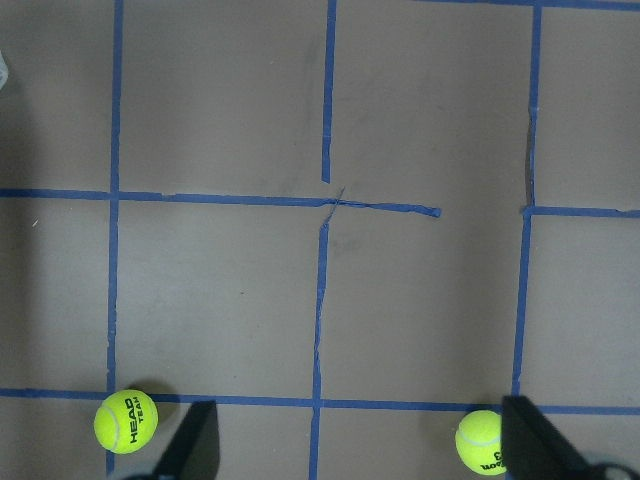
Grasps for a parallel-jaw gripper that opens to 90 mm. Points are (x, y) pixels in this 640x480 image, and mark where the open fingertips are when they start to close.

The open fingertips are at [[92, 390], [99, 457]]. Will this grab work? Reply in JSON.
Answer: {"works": false, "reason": "slips"}

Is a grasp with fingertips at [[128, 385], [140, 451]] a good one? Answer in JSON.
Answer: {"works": true}

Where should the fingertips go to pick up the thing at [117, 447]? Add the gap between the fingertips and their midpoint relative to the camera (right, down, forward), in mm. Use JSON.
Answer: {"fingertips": [[98, 394], [158, 443]], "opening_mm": 87, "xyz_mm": [-216, 200, 521]}

